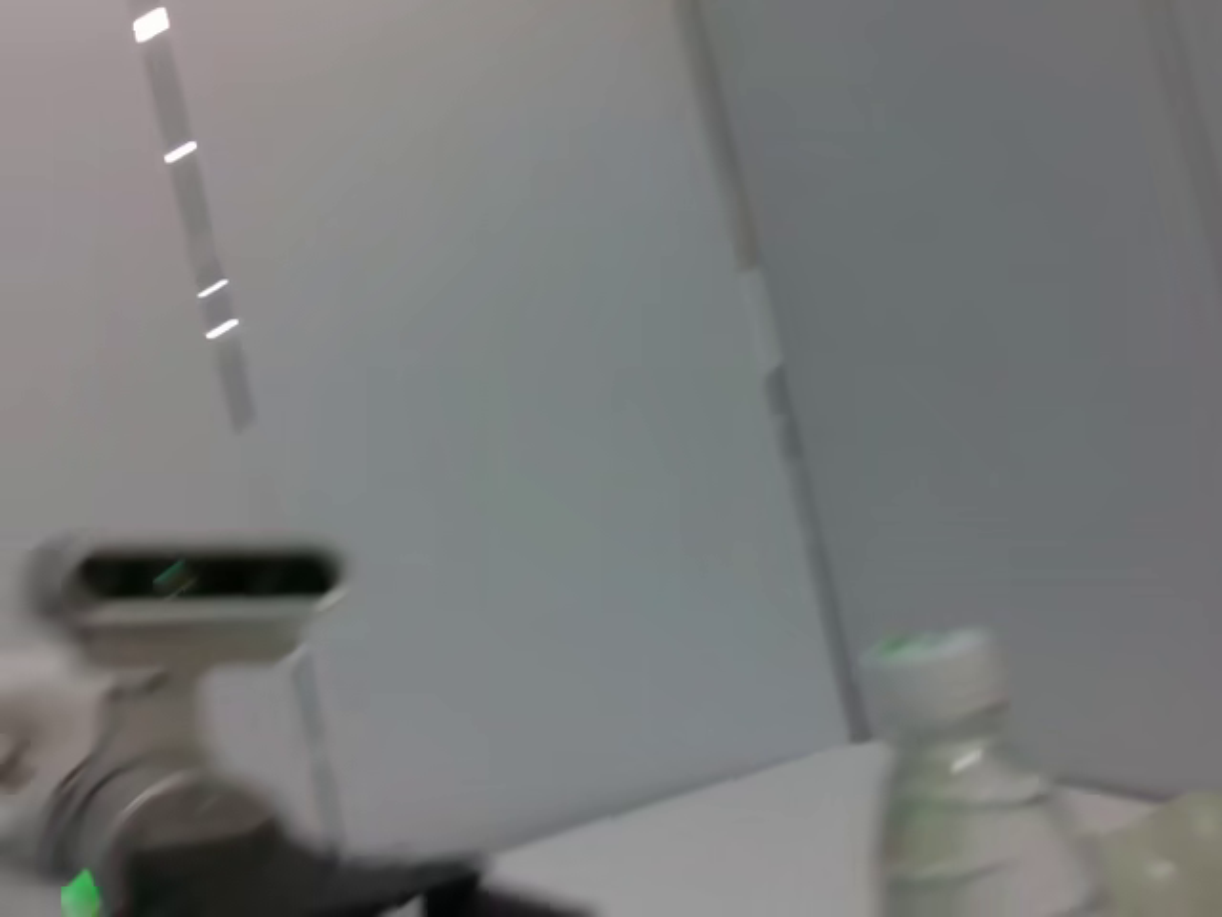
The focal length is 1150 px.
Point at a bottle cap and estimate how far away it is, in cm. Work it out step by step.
Pixel: (930, 679)
Endpoints: (873, 689), (1001, 668)
Span in the image = √((1001 - 873)² + (689 - 668)²) = 130 px
Physical span ≈ 3.3 cm
Distance = focal length × physical span / span in the image = 1150 × 3.3 / 130 = 29.2 cm
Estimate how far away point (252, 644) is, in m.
0.442
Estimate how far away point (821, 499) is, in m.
0.918
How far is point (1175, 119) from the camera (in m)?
0.578
